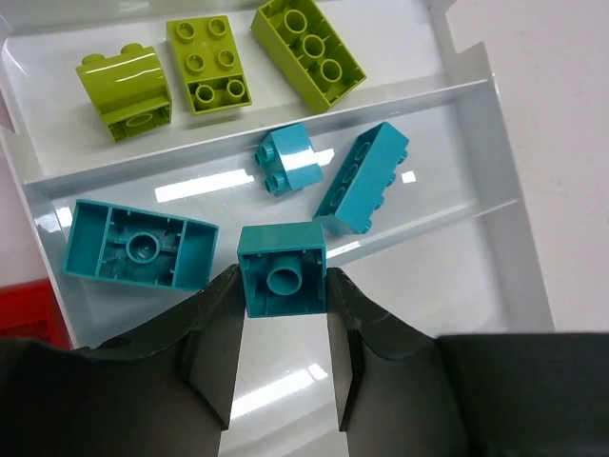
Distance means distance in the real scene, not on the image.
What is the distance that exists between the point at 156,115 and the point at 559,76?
31.6cm

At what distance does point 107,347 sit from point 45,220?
12.0 cm

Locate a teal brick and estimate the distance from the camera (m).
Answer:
(283, 269), 0.155 m

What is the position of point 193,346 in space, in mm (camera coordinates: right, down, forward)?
(-24, 24, 79)

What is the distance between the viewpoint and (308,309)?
155 mm

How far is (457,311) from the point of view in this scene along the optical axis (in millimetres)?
262

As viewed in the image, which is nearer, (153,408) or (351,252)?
(153,408)

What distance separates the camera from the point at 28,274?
0.18 metres

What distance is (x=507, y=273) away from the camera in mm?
267

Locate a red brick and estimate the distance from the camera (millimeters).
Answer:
[29,315], 160 millimeters

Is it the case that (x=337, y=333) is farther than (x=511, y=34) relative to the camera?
No

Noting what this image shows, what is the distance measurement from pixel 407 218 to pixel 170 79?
0.17 metres

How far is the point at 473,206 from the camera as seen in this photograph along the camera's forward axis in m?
0.27

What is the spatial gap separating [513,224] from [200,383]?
0.24 metres

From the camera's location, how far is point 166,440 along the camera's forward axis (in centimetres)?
6.9

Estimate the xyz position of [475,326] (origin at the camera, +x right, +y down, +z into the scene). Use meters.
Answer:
(0.122, 0.067, 0.268)

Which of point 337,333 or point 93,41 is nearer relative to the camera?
point 337,333

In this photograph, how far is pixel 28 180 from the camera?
0.496 ft

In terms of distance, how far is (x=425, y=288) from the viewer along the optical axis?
0.25m
